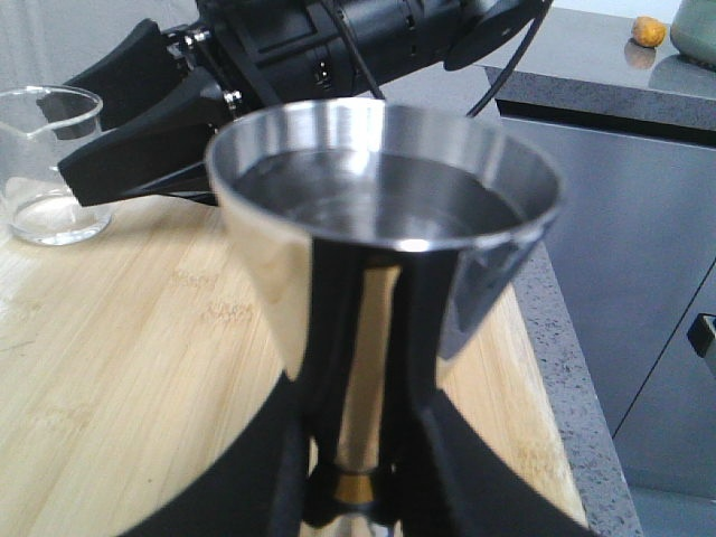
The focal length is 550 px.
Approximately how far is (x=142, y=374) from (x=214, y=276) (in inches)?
2.42

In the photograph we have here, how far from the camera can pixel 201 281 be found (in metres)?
0.248

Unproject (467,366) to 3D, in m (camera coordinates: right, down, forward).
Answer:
(0.044, 0.048, 0.222)

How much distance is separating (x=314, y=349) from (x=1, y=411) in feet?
0.534

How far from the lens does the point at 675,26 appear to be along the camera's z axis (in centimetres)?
87.3

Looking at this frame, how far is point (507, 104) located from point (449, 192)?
67.5 cm

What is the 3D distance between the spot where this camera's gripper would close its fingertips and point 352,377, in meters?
0.049

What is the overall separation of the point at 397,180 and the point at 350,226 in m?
0.013

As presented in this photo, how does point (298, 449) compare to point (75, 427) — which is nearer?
point (298, 449)

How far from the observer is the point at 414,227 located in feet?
0.323

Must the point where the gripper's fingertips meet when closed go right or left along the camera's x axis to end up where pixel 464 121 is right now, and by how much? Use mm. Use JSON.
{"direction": "right", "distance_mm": 20}

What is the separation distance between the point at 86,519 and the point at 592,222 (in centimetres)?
77.5

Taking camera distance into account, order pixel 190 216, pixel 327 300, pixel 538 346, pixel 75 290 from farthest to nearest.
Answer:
pixel 190 216 → pixel 538 346 → pixel 75 290 → pixel 327 300

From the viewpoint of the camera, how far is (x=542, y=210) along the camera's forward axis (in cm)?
8.5

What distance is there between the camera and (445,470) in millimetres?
73

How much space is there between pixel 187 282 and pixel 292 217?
0.167m

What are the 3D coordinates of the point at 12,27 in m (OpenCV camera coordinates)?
(-0.373, -0.235, 0.599)

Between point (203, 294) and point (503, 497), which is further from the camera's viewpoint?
point (203, 294)

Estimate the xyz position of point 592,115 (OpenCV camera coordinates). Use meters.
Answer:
(0.305, -0.170, 0.726)

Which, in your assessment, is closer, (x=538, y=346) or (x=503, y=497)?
(x=503, y=497)

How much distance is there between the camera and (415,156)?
102 mm

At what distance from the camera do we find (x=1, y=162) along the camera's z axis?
23.3 centimetres

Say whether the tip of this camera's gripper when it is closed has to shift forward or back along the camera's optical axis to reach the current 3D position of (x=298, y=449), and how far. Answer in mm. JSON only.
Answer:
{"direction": "back", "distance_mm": 38}

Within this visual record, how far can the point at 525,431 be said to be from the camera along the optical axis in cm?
19.8

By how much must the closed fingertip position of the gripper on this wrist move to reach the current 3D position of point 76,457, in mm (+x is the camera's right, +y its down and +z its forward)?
(-86, 32, 55)

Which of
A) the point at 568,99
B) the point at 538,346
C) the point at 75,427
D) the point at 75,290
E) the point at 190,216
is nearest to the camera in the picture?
the point at 75,427

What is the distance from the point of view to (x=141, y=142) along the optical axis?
23.5 cm
